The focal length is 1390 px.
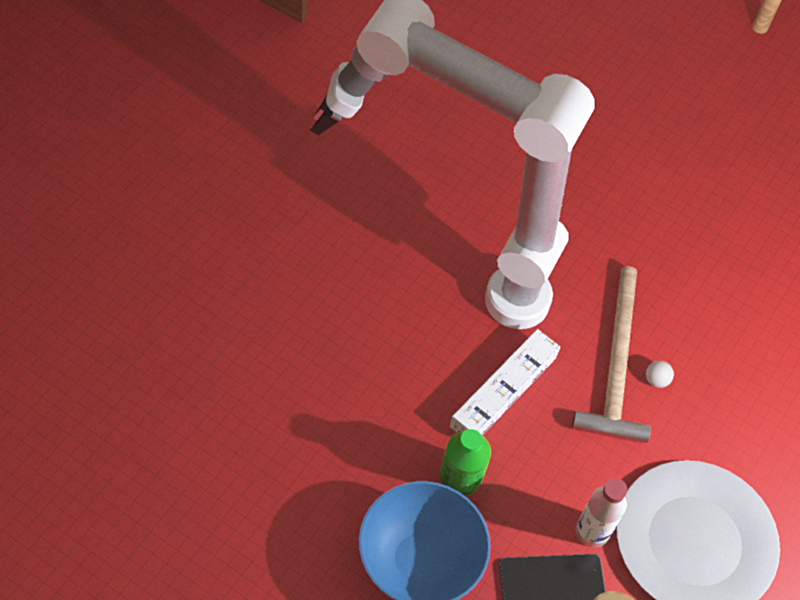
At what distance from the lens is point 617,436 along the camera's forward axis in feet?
6.583

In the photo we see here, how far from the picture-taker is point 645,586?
1887mm

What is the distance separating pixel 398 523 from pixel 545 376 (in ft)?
1.078

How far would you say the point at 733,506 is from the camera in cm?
197.1

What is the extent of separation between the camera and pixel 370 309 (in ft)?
6.873

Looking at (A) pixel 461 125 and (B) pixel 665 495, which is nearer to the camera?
(B) pixel 665 495

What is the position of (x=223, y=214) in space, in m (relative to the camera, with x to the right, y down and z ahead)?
(-0.274, -0.133, 2.160)

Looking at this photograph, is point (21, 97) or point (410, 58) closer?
point (410, 58)

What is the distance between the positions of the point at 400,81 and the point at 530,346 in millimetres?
551

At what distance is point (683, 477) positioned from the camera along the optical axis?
1.982 m

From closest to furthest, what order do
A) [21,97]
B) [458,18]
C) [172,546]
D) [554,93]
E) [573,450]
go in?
[554,93]
[172,546]
[573,450]
[21,97]
[458,18]

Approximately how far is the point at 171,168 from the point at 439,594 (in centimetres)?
80.4

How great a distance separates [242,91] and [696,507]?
98.4 centimetres

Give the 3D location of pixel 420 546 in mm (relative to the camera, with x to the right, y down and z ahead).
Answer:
(28, 338, 1905)

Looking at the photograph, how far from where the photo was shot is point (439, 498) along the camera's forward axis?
1905 millimetres

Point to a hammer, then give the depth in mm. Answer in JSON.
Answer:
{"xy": [617, 374], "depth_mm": 2045}

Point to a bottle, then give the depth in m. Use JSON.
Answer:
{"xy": [602, 513], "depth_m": 1.837}

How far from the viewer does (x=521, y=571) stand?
1895mm

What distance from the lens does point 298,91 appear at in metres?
2.296
